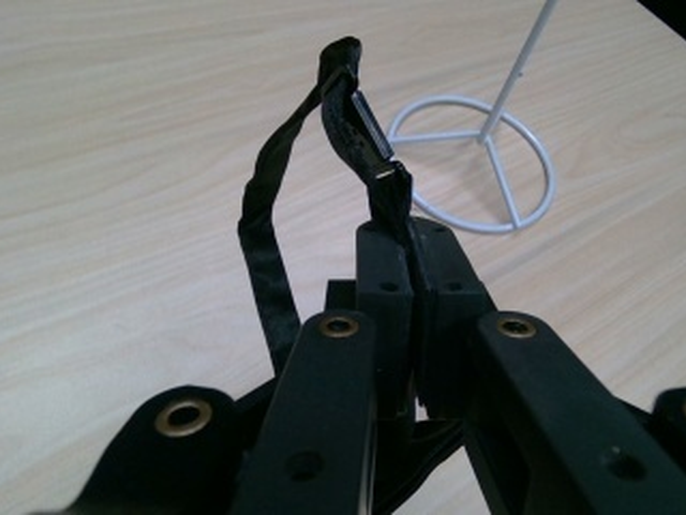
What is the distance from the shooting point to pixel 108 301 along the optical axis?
27.1cm

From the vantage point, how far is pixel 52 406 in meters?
0.240

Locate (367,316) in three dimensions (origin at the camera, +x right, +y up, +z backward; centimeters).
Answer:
(0.5, -1.1, -8.6)

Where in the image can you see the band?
(269, 215)

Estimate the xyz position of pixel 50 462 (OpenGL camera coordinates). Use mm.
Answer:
(-139, -97, -227)

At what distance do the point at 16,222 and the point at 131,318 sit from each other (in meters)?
0.097

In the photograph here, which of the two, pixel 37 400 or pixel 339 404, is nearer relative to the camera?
pixel 339 404

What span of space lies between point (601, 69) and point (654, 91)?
0.194 ft

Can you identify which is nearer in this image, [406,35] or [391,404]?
[391,404]

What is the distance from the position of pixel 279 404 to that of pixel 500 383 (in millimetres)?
32

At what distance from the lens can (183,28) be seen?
398 millimetres

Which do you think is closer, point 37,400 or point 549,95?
point 37,400

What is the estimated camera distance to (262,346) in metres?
0.269

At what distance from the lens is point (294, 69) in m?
0.392

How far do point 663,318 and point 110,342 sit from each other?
1.179ft

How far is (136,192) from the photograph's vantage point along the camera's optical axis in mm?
310

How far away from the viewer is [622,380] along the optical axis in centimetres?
28.9

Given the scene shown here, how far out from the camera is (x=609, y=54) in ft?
1.557
